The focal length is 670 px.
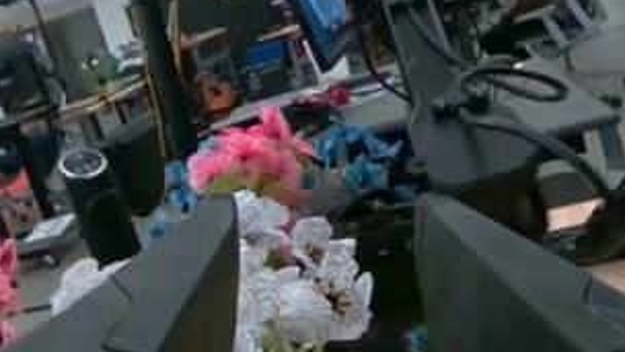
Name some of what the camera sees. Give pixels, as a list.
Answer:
- white-lavender bouquet (295, 315)

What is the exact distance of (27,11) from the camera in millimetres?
4898

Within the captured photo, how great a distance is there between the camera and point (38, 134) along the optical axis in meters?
4.375

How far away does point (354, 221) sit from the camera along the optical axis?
0.407 m

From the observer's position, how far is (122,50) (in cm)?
508.7

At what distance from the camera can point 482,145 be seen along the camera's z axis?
374 millimetres

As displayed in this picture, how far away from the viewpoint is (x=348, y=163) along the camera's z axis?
0.583m

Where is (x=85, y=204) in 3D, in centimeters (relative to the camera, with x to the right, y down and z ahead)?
(-58.4, 7.3, 169.1)

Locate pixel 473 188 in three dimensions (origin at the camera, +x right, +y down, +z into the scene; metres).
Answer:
(0.084, 0.006, 0.357)

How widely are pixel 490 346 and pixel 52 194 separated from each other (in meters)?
4.781

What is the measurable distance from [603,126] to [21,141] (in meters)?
4.007

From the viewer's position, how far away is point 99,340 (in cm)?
6.3

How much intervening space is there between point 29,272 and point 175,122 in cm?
326.9

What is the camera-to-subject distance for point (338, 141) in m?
0.586

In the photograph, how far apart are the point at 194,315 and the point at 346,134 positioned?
0.516 metres
